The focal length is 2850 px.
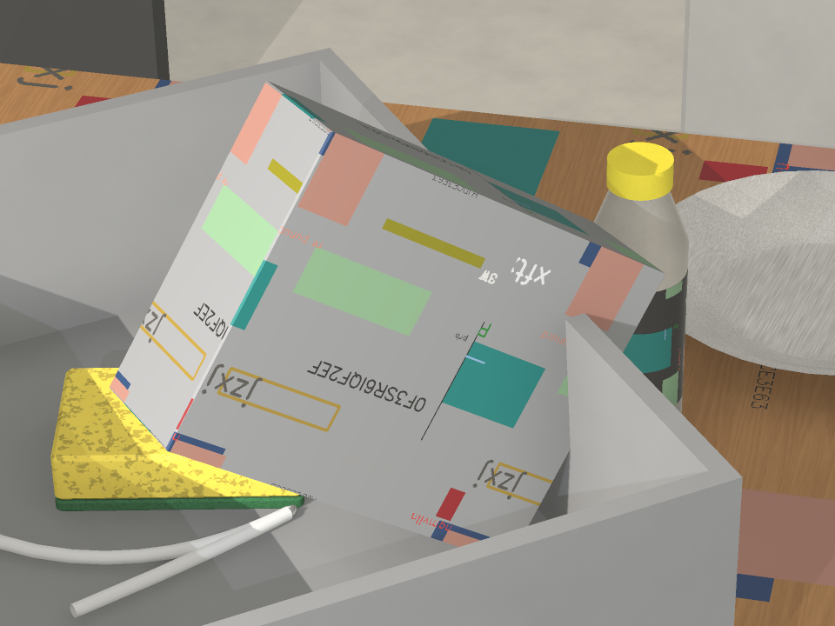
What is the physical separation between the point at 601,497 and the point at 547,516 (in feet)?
0.216

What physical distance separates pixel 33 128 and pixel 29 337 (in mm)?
117

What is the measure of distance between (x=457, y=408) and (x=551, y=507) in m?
0.098

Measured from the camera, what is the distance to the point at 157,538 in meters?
1.278

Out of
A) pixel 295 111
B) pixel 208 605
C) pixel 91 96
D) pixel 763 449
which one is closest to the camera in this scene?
pixel 295 111

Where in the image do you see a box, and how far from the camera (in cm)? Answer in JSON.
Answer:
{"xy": [376, 326], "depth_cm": 116.5}

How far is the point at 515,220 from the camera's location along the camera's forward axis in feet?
3.862

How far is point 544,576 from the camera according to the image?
3.590 feet

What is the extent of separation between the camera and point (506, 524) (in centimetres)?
124.0

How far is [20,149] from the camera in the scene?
1359mm

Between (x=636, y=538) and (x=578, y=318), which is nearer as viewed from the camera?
(x=636, y=538)

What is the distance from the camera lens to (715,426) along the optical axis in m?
1.349

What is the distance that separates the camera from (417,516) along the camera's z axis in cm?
121.5

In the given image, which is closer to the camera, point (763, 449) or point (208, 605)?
point (208, 605)

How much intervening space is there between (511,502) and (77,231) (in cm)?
28.8

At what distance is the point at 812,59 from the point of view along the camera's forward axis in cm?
265.1

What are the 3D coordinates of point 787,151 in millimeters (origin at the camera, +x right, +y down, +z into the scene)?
(203, -89, 1563)

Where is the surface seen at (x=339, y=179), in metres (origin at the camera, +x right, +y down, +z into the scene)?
(-0.031, -0.053, 1.128)
